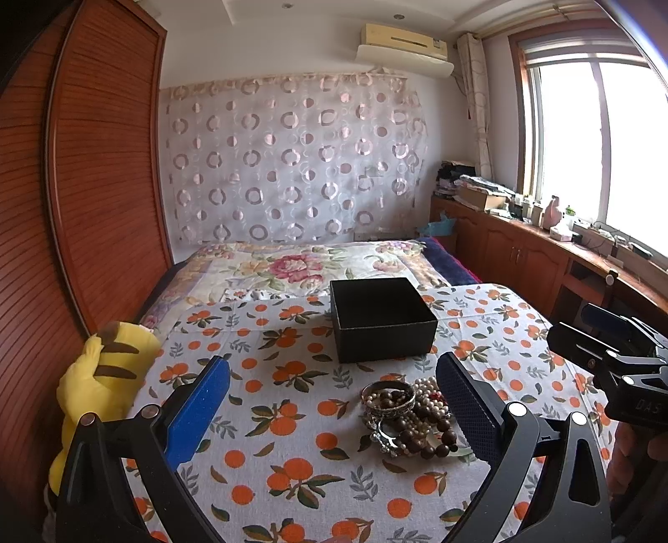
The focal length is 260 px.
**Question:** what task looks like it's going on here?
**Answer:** it looks like the jewelry is being picked up, probably to go in the black box.

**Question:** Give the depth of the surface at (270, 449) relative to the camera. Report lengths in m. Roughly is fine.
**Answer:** 0.21 m

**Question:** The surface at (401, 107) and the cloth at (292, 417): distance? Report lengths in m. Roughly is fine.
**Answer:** 2.37 m

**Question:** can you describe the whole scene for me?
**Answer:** a gripper with two open jaws is reaching over a cloth with an orange fruit and leaf print, where an open black box sits behind a pile of beaded jewelry and bangles. behind that is a bed with floral bedding and a sheer curtain with a circle pattern on the wall. there's a wooden wardrobe and a yellow plush toy on the left, and a cluttered wooden counter under a bright window on the right.

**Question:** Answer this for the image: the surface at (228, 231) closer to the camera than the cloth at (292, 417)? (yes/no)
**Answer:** no

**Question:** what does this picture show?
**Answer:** it shows a gripper in a bedroom, held over a fruit-print cloth with a pile of jewelry and an open black box on it.

